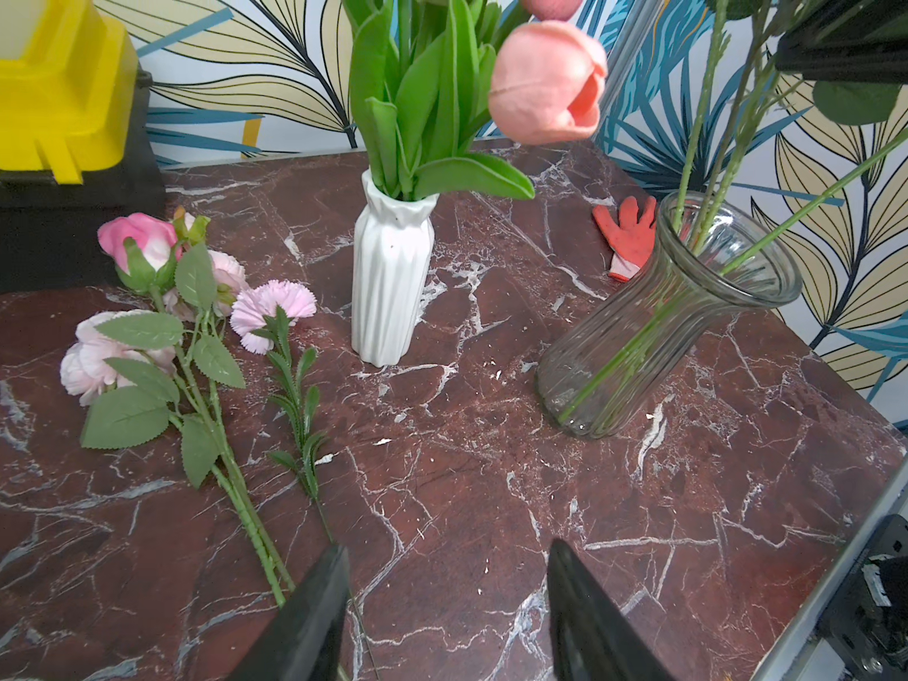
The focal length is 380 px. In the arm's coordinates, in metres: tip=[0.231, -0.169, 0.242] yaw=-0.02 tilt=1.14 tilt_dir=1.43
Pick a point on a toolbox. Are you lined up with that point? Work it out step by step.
Toolbox: pixel (7, 88)
Spot straight below the gripper: (363, 619)
Gap right in the picture ≈ -0.262 m
Gap up in the picture ≈ 0.240 m
Picture right, in the arm's axes = (cos(yaw), sin(yaw)) = (cos(-0.02), sin(-0.02)) = (1.000, -0.020)
Picture up, in the arm's axes = (-sin(yaw), cos(yaw)) = (0.020, 1.000)
Move = gap right * picture right + gap up * picture up = -0.262 * (1.000, -0.020) + 0.240 * (0.020, 1.000) = (-0.257, 0.245) m
New position = tip + move = (0.231, -0.169) + (-0.257, 0.245) = (-0.026, 0.076) m
Distance to move = sqrt((-0.257)^2 + 0.245^2) = 0.355 m
Lined up (within 0.02 m)? 0.355 >= 0.02, so no
